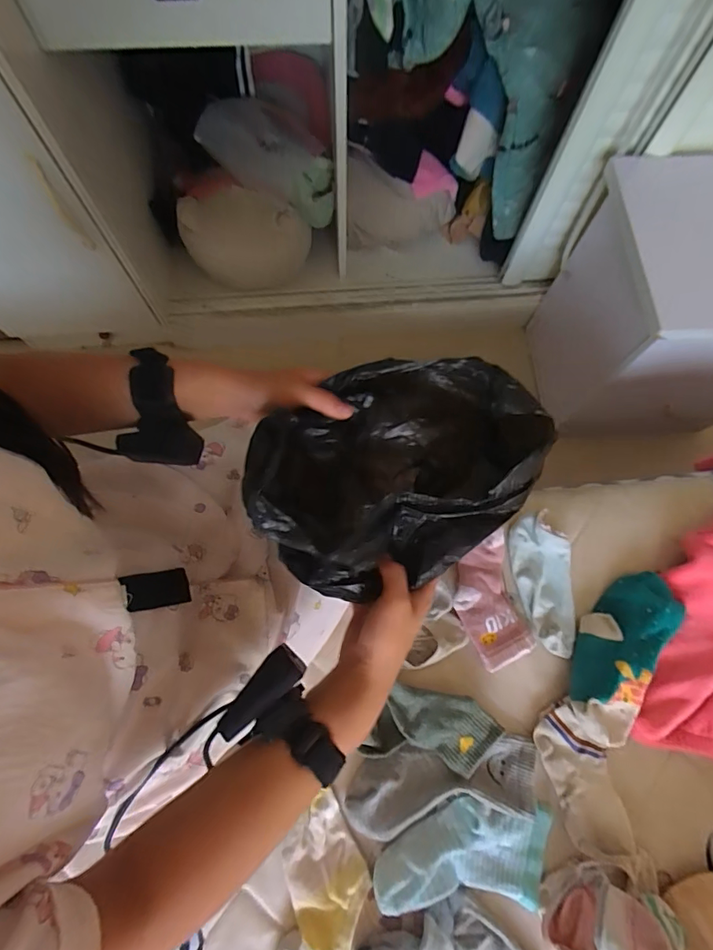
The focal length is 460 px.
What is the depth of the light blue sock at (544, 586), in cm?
57.0
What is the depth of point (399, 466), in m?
0.311
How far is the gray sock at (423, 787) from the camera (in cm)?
49.8
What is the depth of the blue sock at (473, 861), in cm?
47.8
